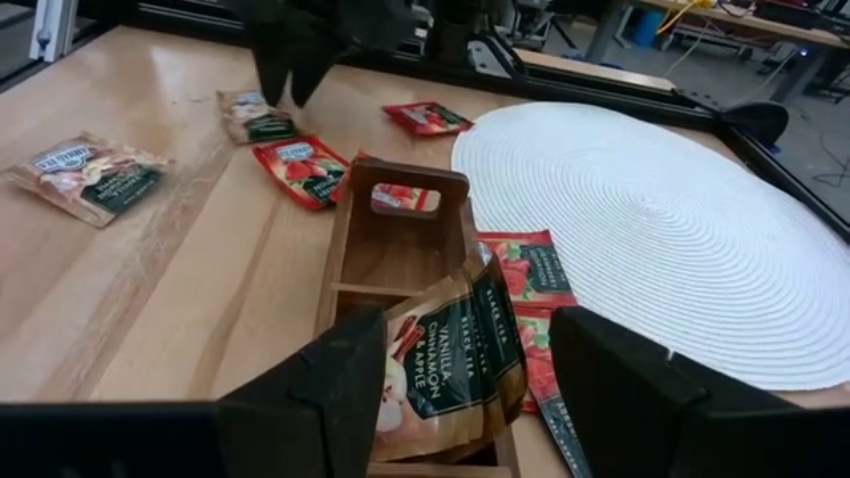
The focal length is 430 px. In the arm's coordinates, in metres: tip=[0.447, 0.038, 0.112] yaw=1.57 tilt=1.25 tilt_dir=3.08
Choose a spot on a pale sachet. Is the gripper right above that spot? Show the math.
Pale sachet: at (452, 359)
Spot straight below the gripper: (428, 427)
Error right in the image: about 0.007 m
Error up in the image: about 0.021 m
Image right, in the arm's axes = (cos(yaw), sin(yaw)) = (cos(1.57), sin(1.57)) = (0.001, 1.000)
Image up, in the arm's axes = (-sin(yaw), cos(yaw)) = (-1.000, 0.001)
Move = error right * image right + error up * image up = 0.007 * (0.001, 1.000) + 0.021 * (-1.000, 0.001) = (-0.021, 0.007) m
New position = tip + move = (0.447, 0.038) + (-0.021, 0.007) = (0.426, 0.045) m
Distance to move = sqrt((-0.021)^2 + 0.007^2) = 0.022 m
Lined up (within 0.02 m)? 0.022 >= 0.02, so no
